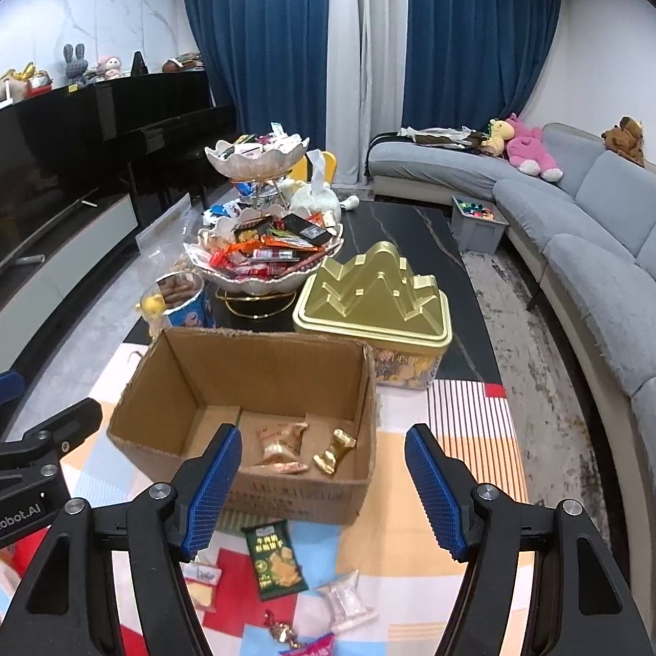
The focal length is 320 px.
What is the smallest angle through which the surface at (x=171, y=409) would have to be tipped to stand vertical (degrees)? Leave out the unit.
1
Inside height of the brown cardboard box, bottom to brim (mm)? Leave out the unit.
141
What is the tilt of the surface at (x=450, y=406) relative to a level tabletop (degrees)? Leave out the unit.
0
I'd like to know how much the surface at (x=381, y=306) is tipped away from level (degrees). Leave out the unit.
70
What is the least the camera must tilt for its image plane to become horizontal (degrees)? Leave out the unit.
47
